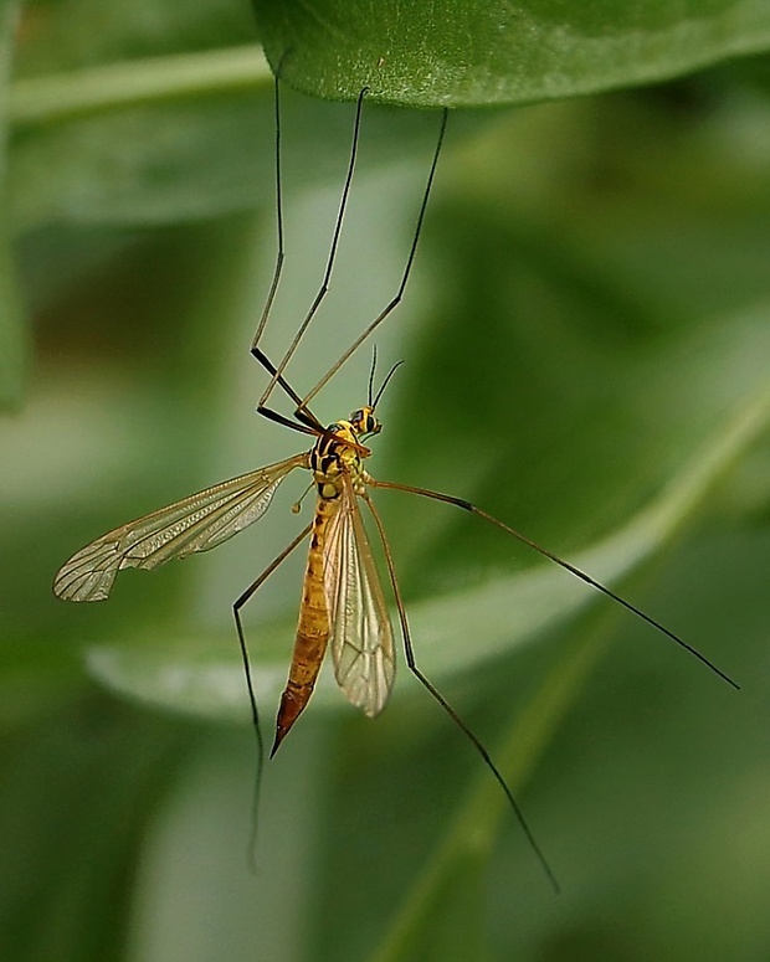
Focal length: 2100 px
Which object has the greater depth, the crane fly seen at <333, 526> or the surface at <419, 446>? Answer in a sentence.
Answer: The surface at <419, 446> is farther.
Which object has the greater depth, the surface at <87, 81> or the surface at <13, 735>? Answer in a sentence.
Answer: The surface at <13, 735> is farther.
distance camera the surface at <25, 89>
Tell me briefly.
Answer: Maybe 12.9 centimetres.
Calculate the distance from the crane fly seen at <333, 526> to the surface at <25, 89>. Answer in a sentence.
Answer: It's about 3.3 centimetres.
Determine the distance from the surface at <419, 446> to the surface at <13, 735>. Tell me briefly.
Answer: approx 3.6 centimetres
